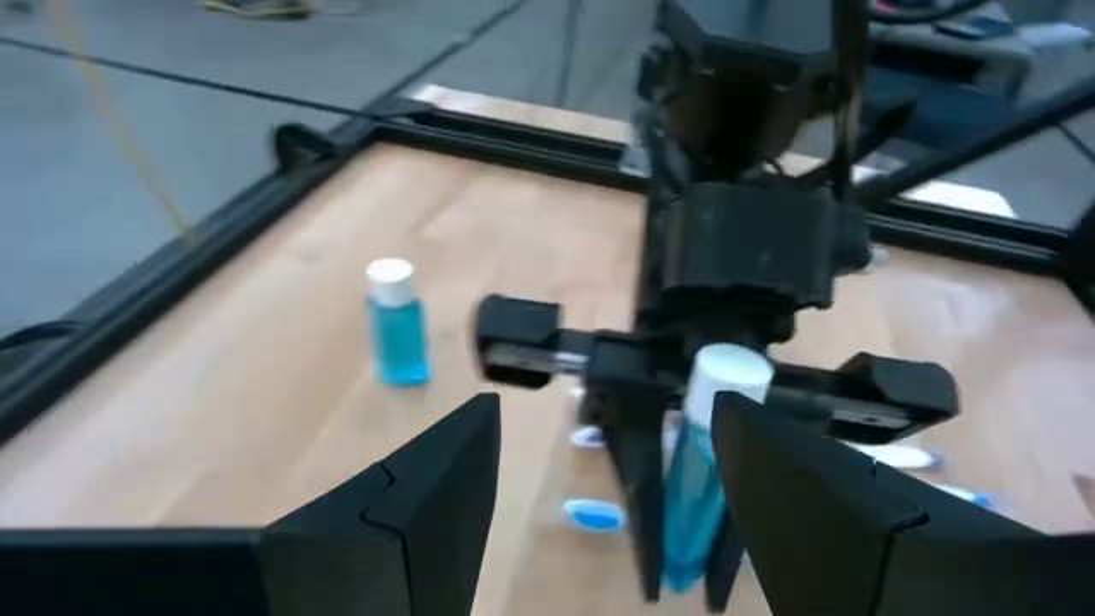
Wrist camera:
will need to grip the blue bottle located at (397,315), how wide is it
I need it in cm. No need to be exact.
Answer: 3
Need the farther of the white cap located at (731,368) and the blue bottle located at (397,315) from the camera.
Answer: blue bottle
